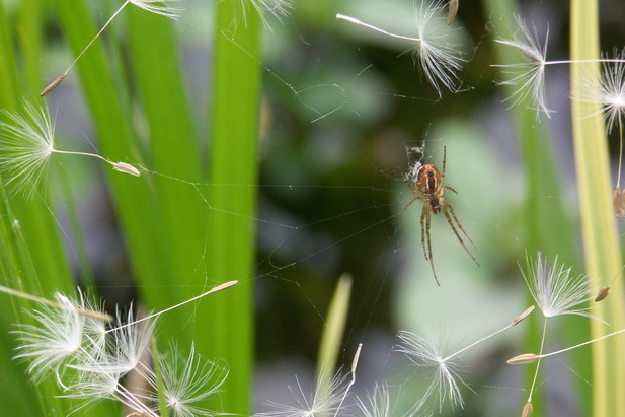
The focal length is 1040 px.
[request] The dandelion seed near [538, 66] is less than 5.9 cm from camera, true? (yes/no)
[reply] No.
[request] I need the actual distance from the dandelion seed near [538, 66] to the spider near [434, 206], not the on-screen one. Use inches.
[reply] 1.1 in.
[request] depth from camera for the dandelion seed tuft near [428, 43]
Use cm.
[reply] 8.4 cm.
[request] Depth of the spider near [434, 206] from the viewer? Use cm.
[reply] 10.7 cm.
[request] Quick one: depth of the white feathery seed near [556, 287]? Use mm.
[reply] 79 mm.
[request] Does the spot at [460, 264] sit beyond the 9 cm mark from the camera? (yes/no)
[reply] Yes.
